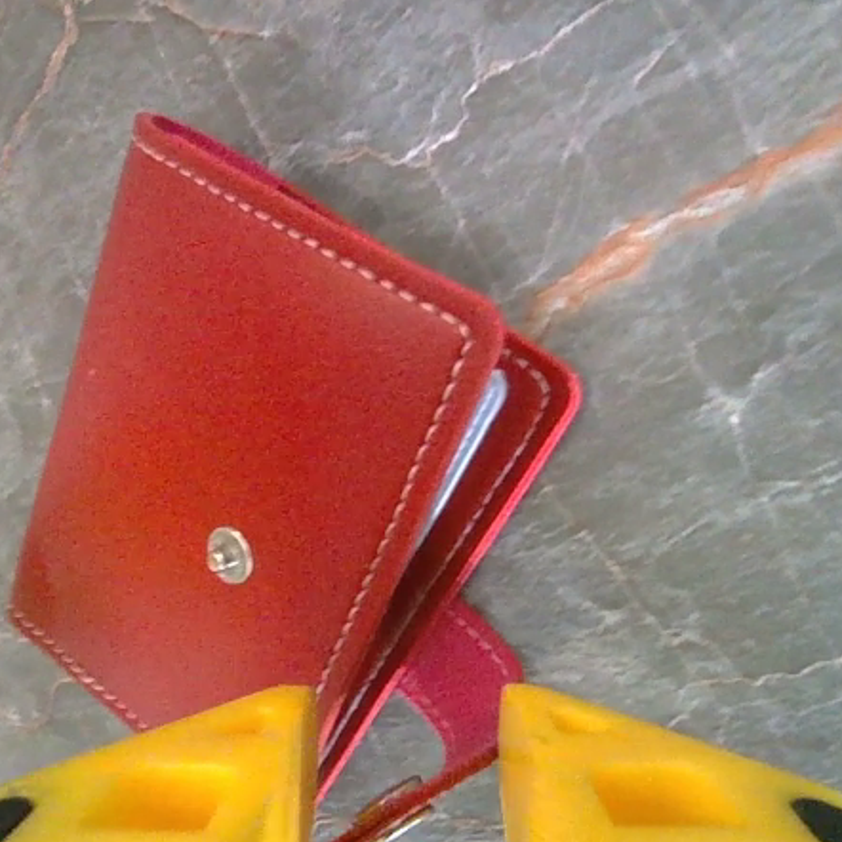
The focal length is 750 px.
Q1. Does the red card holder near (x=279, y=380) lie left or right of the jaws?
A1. Going by the photo, left.

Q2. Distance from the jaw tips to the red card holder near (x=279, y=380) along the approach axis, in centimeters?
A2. Close to 2.8 cm.

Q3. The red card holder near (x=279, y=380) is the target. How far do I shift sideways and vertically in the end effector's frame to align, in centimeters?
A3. Move 1.8 cm to the left and 3.5 cm up.

